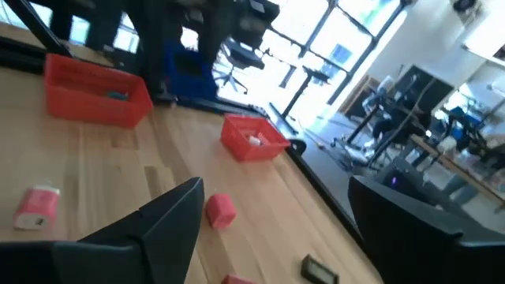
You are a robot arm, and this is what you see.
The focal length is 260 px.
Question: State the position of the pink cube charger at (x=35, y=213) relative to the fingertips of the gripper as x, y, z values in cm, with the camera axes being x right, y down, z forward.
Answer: (-22.8, 5.2, 13.9)

